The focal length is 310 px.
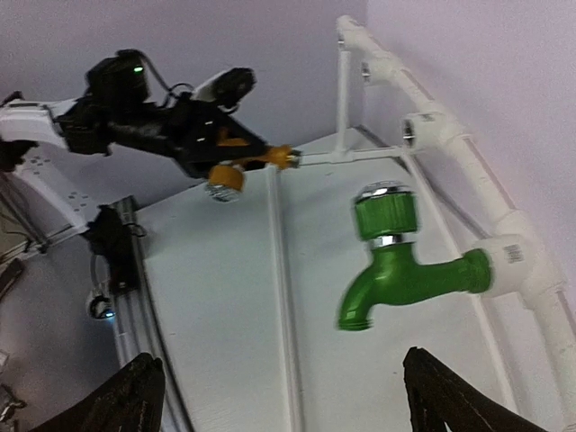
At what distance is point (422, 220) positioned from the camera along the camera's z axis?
67.1 centimetres

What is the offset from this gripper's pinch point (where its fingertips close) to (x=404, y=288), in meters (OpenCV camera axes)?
(0.064, -0.013, 0.061)

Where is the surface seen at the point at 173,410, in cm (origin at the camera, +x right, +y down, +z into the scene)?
(-18.7, 33.6, 44.2)

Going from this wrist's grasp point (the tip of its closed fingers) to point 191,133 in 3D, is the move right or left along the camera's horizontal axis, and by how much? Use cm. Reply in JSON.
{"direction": "left", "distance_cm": 9.8}

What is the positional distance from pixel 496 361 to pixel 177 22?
92.9cm

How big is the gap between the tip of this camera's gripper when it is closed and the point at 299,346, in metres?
0.46

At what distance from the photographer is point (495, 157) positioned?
0.55 meters

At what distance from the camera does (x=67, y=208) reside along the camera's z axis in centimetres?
50.2

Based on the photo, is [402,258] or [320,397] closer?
[402,258]

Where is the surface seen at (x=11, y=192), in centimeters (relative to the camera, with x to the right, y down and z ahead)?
(-69.8, -6.3, 58.8)

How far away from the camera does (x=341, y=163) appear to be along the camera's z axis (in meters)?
0.83

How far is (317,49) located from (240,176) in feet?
1.96

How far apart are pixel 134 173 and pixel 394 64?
67.2 cm

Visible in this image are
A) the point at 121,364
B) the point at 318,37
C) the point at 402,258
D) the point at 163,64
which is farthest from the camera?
the point at 318,37

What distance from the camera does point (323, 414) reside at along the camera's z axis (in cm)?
42.8

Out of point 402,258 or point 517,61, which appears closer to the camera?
point 402,258

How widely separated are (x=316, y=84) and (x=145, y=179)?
538mm

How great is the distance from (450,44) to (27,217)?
1126mm

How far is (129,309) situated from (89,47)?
1.851ft

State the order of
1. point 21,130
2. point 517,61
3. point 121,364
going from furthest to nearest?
point 121,364 > point 517,61 > point 21,130

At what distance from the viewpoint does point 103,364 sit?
1.641 feet

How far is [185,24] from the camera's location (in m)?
0.56

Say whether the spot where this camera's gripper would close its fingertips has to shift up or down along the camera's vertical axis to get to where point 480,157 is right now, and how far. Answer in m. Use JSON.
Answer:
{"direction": "up", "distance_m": 0.100}

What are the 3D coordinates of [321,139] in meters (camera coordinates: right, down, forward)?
(0.122, -0.233, 0.920)

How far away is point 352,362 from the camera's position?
0.48m

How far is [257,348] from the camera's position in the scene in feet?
1.70
